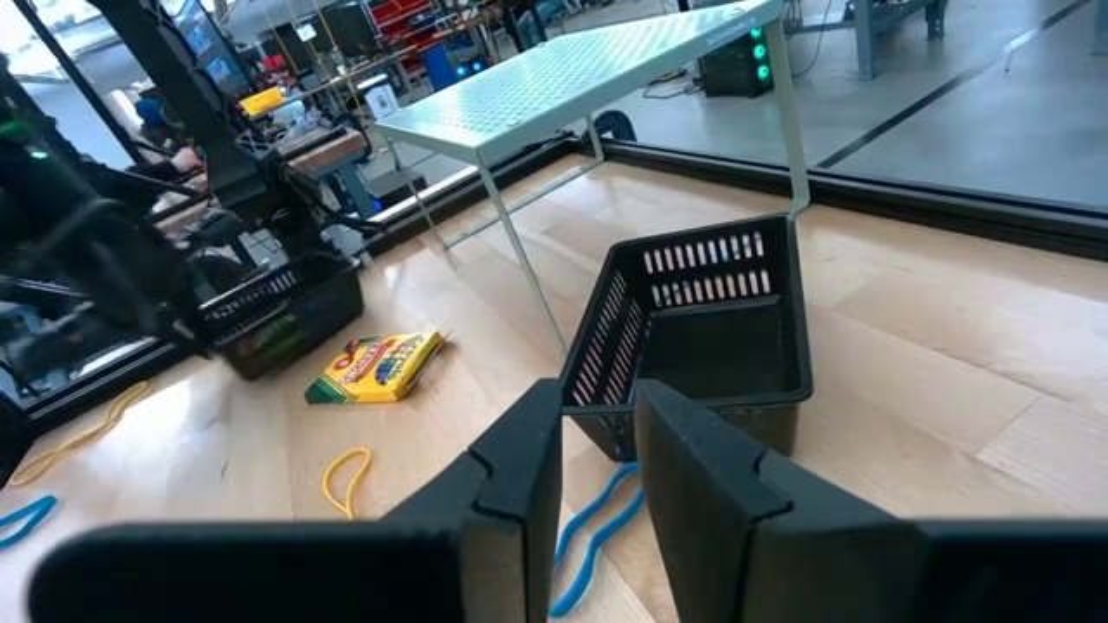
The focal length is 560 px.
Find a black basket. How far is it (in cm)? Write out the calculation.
Position in the image: (270, 319)
Endpoints: (216, 348), (357, 278)
Span in the image = sqrt((357 - 216)^2 + (348 - 278)^2) = 157 px
Actual span ≈ 14.3 cm
Distance = focal length * actual span / span in the image = 560 * 14.3 / 157 = 51.0 cm
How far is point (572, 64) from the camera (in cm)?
40.8
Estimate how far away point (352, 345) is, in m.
0.491
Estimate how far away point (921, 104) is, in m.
2.491
